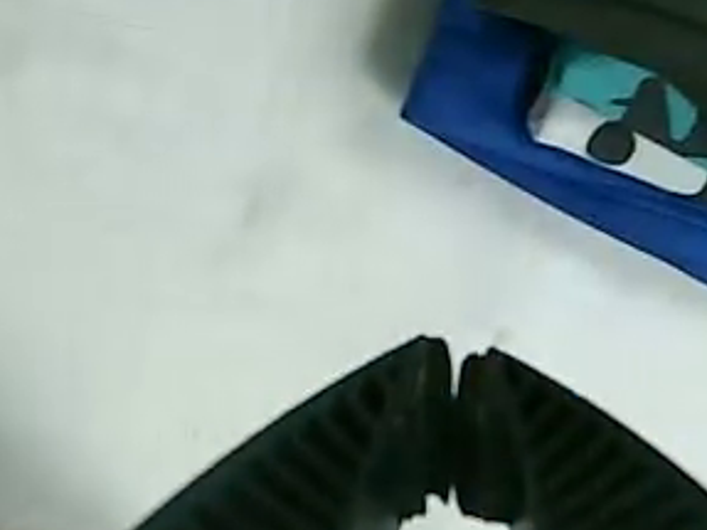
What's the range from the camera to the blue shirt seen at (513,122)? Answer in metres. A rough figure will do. The camera sees the blue shirt seen at (513,122) at a depth of 0.22 m.
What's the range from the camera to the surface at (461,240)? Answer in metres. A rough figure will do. The camera sees the surface at (461,240) at a depth of 0.25 m.
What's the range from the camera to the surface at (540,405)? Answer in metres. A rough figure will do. The camera sees the surface at (540,405) at a depth of 0.12 m.
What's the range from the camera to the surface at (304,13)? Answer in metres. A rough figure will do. The camera sees the surface at (304,13) at a depth of 0.24 m.
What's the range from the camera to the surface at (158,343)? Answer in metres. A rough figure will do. The camera sees the surface at (158,343) at a depth of 0.25 m.
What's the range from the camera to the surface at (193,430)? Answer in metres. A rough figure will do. The camera sees the surface at (193,430) at a depth of 0.26 m.
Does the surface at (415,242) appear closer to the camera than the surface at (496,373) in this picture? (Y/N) N
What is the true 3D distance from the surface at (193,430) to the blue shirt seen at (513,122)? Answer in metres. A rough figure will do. Going straight from the surface at (193,430) to the blue shirt seen at (513,122) covers 0.10 m.
